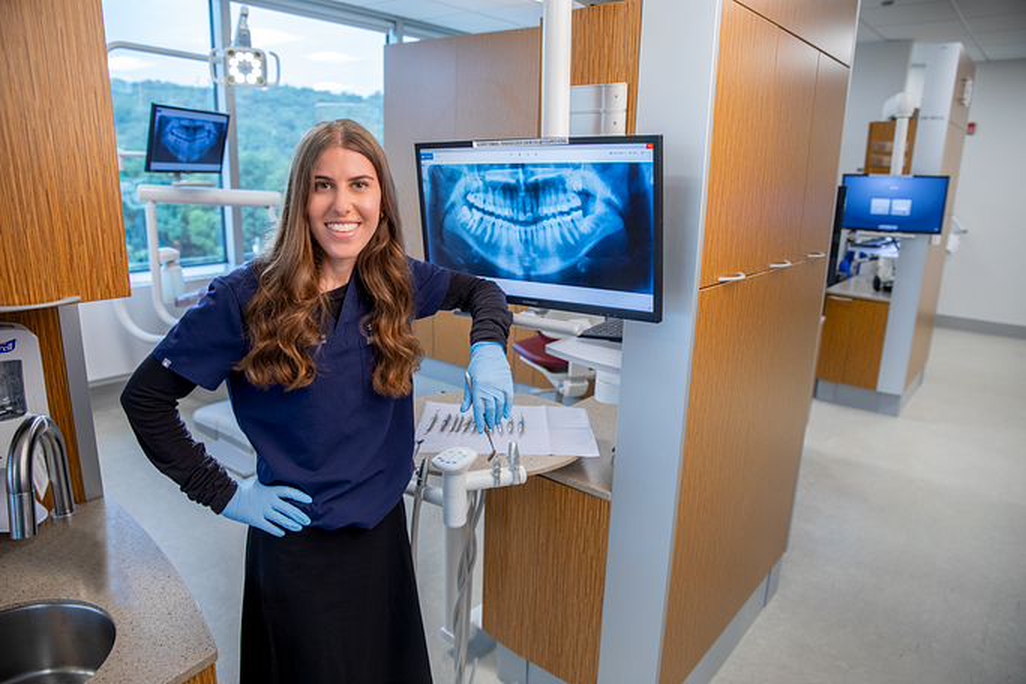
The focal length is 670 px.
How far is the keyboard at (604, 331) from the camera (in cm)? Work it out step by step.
Opposite edges: (579, 335), (622, 340)
Physical span ≈ 10.5 cm
Span in the image = √((622 - 579)² + (340 - 335)²) = 43 px
Distance from the camera = focal length × physical span / span in the image = 670 × 10.5 / 43 = 163.6 cm
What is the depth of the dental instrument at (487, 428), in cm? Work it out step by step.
Opposite edges: (467, 370), (492, 461)
Physical span ≈ 18.2 cm
Span in the image = √((492 - 467)² + (461 - 370)²) = 94 px
Distance from the camera = focal length × physical span / span in the image = 670 × 18.2 / 94 = 129.7 cm
